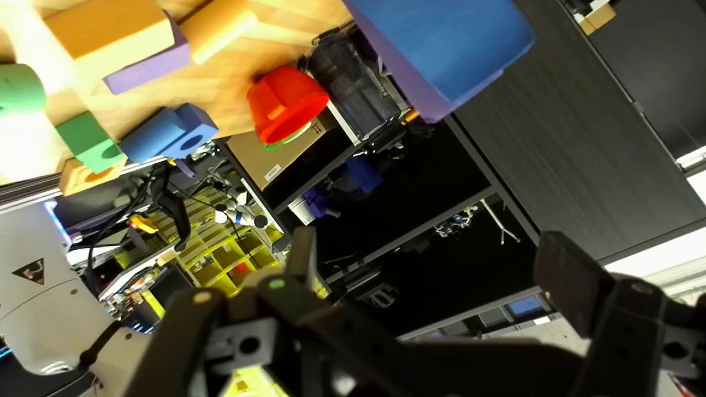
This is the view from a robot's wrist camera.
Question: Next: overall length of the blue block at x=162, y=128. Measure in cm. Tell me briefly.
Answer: End to end, the blue block at x=162, y=128 spans about 8.2 cm.

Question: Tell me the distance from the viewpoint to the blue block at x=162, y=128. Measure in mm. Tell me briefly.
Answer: The blue block at x=162, y=128 has a depth from the camera of 521 mm.

